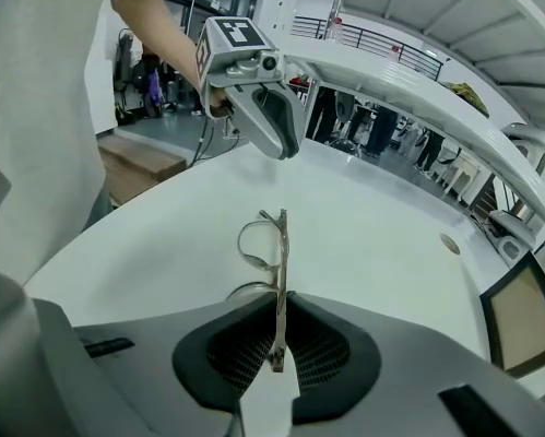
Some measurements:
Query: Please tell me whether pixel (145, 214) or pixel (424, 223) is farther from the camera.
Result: pixel (424, 223)
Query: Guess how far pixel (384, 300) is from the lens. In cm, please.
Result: approximately 13.7 cm
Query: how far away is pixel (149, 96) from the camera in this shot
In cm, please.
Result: approximately 224.5 cm
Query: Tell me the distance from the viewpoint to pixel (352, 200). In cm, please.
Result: approximately 27.2 cm
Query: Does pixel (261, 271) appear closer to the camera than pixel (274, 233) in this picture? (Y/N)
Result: Y
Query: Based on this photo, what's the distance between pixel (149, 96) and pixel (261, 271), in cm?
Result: approximately 387.9 cm
